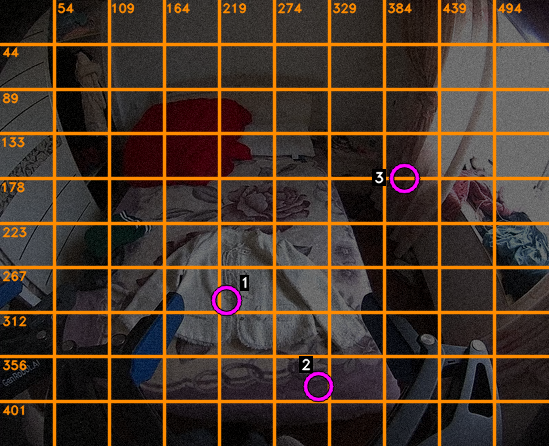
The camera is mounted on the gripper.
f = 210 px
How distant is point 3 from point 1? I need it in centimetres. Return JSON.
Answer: {"value_cm": 159.0}
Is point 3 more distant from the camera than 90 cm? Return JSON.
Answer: {"value": true}
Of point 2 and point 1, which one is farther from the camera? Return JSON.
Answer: {"value": "point 1"}
